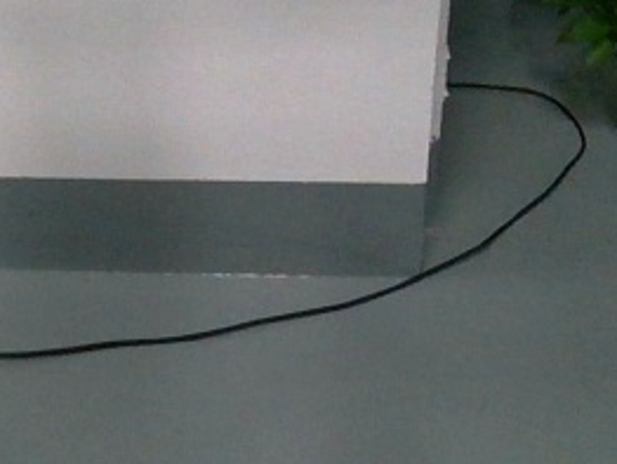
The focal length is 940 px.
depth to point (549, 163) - 134 cm
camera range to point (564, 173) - 132 cm
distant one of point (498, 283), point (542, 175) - point (542, 175)
